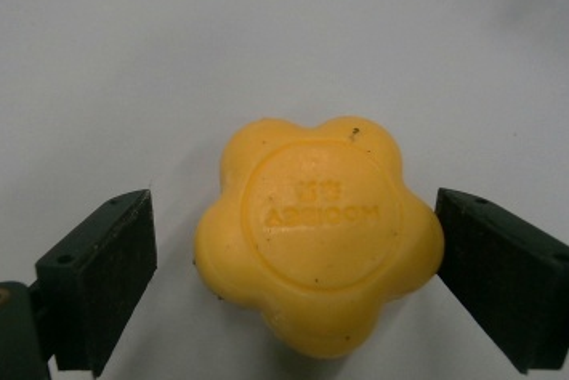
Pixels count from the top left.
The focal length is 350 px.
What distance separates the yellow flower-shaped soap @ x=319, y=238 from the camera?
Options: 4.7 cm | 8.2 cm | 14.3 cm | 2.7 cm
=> 8.2 cm
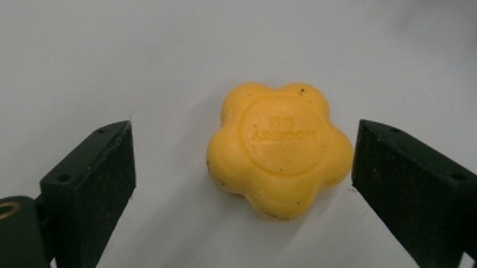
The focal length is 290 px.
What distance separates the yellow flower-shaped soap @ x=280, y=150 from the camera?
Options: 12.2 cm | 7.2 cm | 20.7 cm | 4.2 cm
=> 12.2 cm
